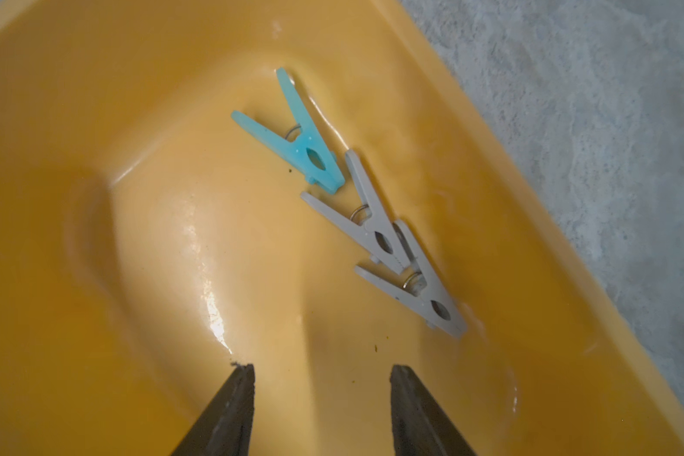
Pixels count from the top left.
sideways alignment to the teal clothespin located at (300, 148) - 1.1 cm to the left
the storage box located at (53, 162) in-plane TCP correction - 10.5 cm to the left, then 5.3 cm up
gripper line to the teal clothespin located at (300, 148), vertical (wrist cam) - 5.2 cm up
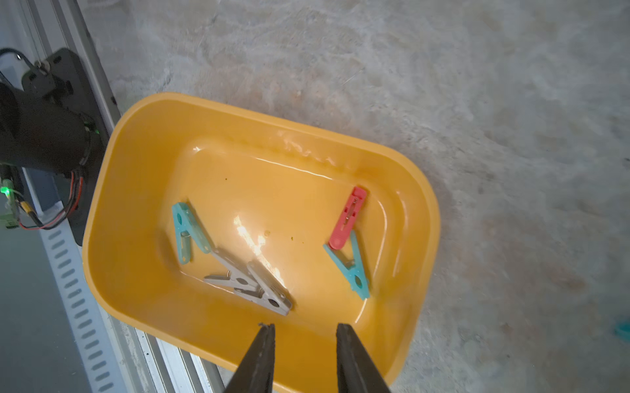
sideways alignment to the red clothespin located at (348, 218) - 3.6 cm to the right
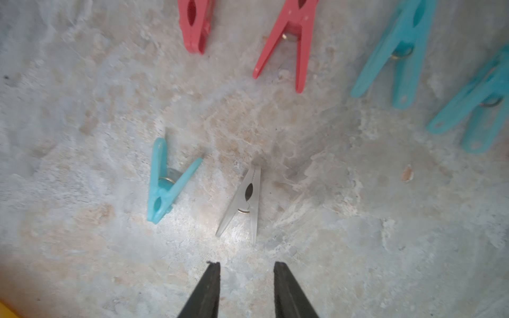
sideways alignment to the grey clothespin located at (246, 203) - 0.2 cm to the left
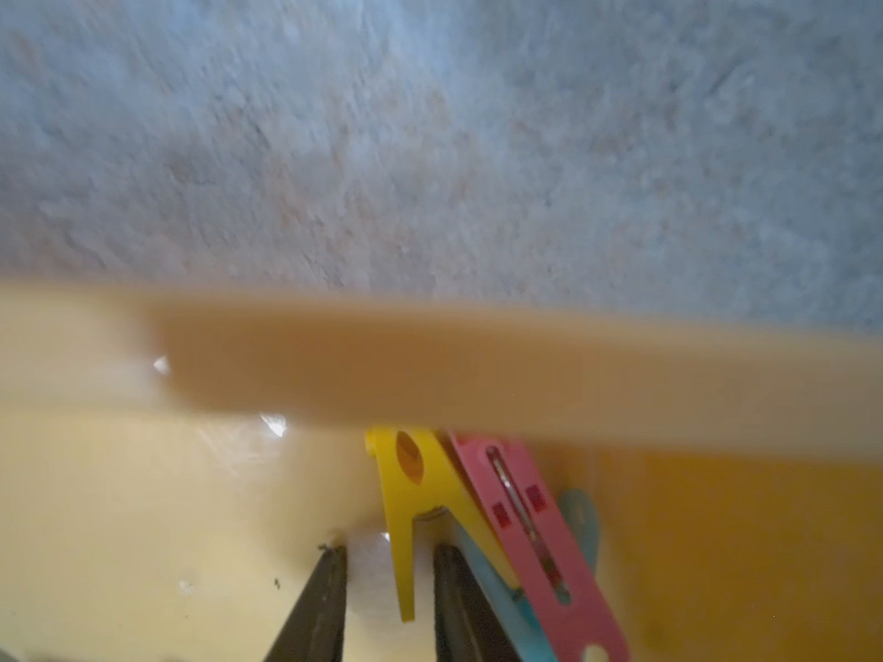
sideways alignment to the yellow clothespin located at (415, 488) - 0.5 cm to the right
